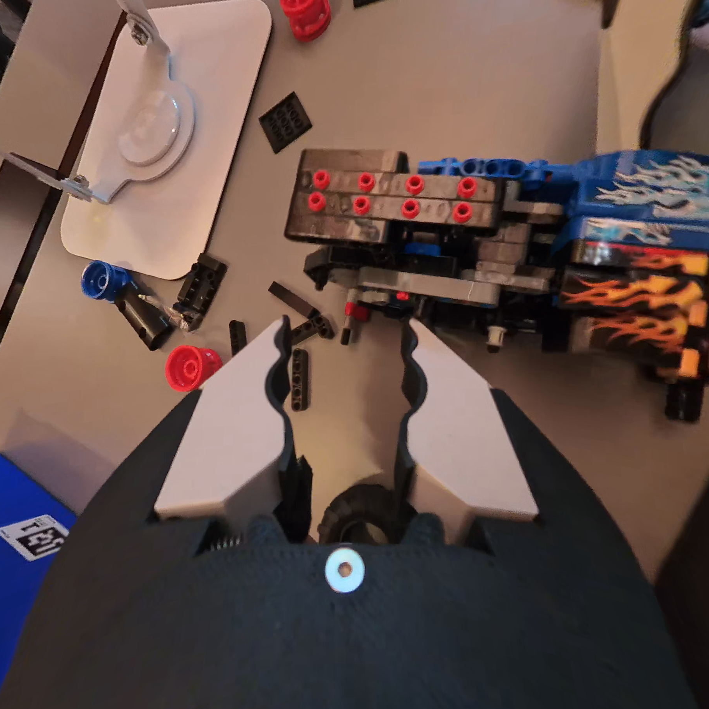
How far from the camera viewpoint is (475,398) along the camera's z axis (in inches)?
3.50

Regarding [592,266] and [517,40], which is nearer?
[592,266]

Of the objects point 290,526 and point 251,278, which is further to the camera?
point 251,278

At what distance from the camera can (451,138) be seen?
0.187 m

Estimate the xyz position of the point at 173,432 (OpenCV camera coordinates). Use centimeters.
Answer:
(-4.5, 1.9, 7.7)

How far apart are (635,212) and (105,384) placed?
1.089 feet

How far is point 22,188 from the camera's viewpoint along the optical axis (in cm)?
30.5

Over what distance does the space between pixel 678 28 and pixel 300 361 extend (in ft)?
0.640

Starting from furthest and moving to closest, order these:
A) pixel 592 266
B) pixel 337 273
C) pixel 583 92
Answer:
pixel 583 92 > pixel 337 273 > pixel 592 266

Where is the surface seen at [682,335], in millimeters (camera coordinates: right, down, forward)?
(100, -6, 99)

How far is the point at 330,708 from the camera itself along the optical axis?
0.123 feet

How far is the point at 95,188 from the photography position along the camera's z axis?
0.260 meters

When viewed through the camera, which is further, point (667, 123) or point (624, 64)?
point (667, 123)

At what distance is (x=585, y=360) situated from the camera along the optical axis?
0.515ft

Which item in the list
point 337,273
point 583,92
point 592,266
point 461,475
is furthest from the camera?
point 583,92

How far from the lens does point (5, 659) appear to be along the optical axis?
13.9 cm

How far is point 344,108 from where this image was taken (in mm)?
209

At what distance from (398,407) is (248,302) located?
124 mm

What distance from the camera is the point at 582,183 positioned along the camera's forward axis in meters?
0.104

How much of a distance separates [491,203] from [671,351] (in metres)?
0.073

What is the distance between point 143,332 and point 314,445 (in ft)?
0.505

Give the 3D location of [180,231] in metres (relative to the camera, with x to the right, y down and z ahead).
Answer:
(-0.133, -0.094, 0.236)

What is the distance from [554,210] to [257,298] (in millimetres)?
173
